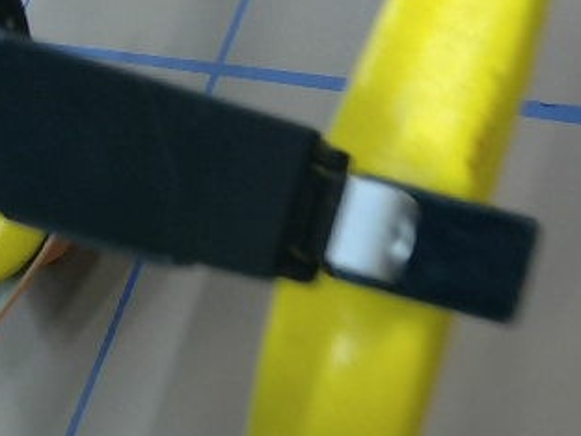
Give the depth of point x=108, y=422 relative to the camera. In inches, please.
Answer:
About 25.7 inches
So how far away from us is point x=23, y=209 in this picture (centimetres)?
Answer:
About 13.9 centimetres
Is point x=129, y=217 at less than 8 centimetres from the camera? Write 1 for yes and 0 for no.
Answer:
0
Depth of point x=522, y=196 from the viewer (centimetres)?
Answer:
About 46.6 centimetres
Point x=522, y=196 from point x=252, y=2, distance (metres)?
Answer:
About 0.318 metres
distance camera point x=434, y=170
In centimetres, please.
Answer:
About 17.5 centimetres
